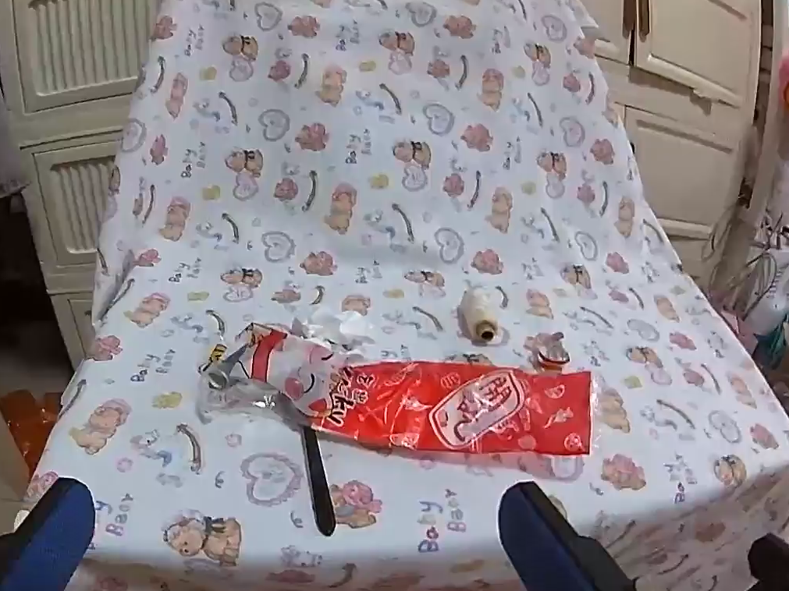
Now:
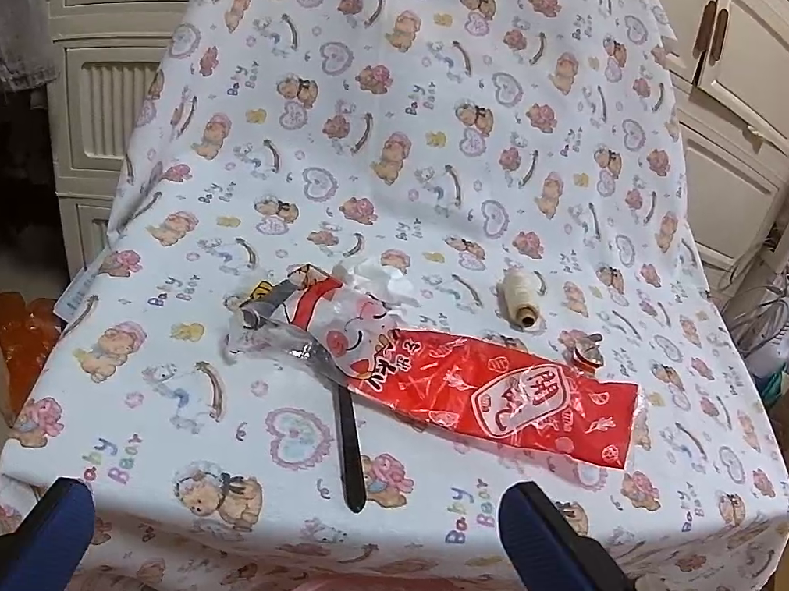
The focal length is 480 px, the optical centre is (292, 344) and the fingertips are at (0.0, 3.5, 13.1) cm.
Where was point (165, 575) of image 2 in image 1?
out of view
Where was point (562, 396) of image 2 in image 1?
[516, 397]
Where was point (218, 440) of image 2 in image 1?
[199, 489]
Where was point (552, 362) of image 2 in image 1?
[504, 368]
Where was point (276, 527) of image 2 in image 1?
[257, 558]
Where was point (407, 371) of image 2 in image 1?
[365, 403]
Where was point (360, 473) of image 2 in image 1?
[329, 500]
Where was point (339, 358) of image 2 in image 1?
[297, 401]
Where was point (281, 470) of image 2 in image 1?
[257, 508]
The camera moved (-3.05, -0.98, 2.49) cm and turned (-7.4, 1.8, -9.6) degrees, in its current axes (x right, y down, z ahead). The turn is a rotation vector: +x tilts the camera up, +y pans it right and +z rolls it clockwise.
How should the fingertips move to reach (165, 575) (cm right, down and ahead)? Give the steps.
Match in image 1: out of view, so can't triangulate
Depth ≈ 32.9 cm
Right of the camera ≈ -9.8 cm
Down from the camera ≈ 17.7 cm
Offset = (right, down, depth) - fingertips = (-9.8, 17.7, 32.9) - (0.0, 3.5, 13.1) = (-9.8, 14.2, 19.8) cm
If I closed now, would that point be between the fingertips? no
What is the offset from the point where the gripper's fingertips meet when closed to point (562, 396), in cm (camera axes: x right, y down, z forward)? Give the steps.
Match in image 1: (516, 397)
Lens distortion: too large to triangulate
Depth ≈ 22.0 cm
Right of the camera ≈ 14.0 cm
Down from the camera ≈ 2.7 cm
Offset = (right, down, depth) - fingertips = (14.0, 2.7, 22.0) - (0.0, 3.5, 13.1) = (14.0, -0.8, 8.9) cm
If I closed now, would that point be between the fingertips? no
